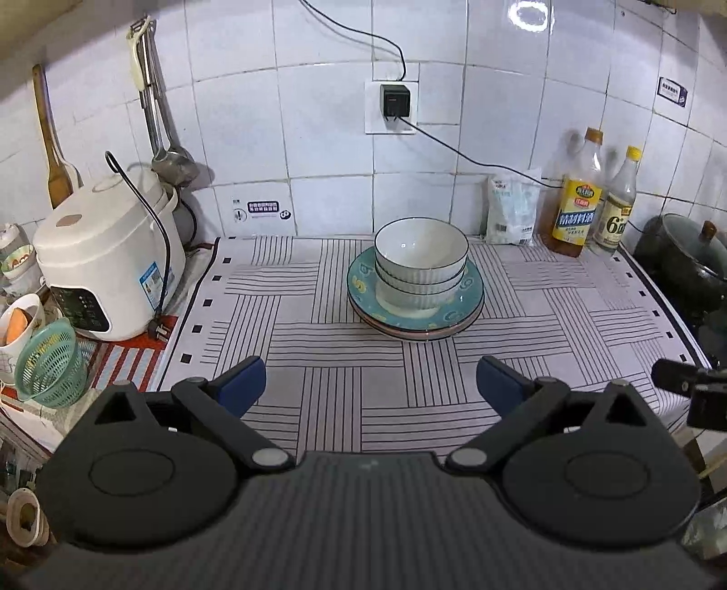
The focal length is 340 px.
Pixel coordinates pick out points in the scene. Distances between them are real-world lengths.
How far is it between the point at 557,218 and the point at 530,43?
34.8 centimetres

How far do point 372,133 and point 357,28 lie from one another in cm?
19.3

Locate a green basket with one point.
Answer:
[50,363]

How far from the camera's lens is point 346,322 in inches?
18.57

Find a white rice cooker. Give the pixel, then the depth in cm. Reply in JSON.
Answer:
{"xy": [105, 258], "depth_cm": 33.1}

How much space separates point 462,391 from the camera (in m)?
0.381

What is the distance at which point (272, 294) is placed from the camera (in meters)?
0.518

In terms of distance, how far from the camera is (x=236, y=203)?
60.8cm

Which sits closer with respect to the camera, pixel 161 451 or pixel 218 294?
pixel 161 451

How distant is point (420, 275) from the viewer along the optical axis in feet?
1.403

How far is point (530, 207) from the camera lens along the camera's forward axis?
23.49 inches

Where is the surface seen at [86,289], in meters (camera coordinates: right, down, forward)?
(-0.376, 0.009, 0.337)

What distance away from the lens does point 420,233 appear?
50.5 cm

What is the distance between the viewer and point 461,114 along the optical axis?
536 mm

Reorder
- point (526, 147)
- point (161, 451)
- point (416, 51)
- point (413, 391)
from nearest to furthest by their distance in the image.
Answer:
point (161, 451), point (413, 391), point (416, 51), point (526, 147)

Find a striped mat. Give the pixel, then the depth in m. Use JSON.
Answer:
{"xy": [363, 363], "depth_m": 0.418}

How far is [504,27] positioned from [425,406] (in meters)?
0.618

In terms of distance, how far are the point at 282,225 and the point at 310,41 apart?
1.164 ft

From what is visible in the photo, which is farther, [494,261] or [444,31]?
[494,261]

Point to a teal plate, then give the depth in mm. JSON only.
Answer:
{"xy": [468, 295], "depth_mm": 470}

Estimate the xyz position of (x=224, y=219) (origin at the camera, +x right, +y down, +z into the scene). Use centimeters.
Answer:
(-28.6, -12.7, 62.5)
